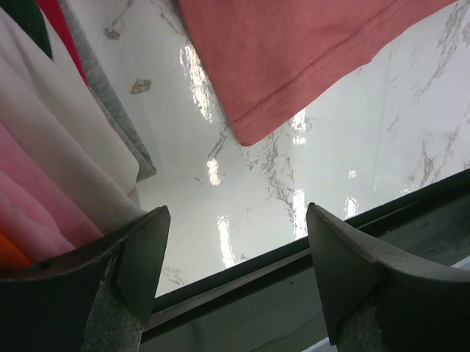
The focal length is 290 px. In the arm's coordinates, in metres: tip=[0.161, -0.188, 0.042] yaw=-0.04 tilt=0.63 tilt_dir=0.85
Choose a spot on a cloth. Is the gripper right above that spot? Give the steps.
Cloth: pixel (272, 54)
Going straight down, the gripper lands at: (211, 185)
Gap right in the image ≈ 0.038 m
Gap up in the image ≈ 0.076 m
Image right, in the arm's axes = (cos(yaw), sin(yaw)) = (cos(-0.04), sin(-0.04)) = (0.999, -0.040)
Image up, in the arm's axes = (-sin(yaw), cos(yaw)) = (0.040, 0.999)
Move = gap right × image right + gap up × image up = 0.038 × (0.999, -0.040) + 0.076 × (0.040, 0.999) = (0.041, 0.074) m
Goal = tip + move = (0.161, -0.188) + (0.041, 0.074) = (0.202, -0.114) m
Length of the move = √(0.041² + 0.074²) = 0.085 m
Lined up (within 0.02 m)? 0.085 ≥ 0.02, so no
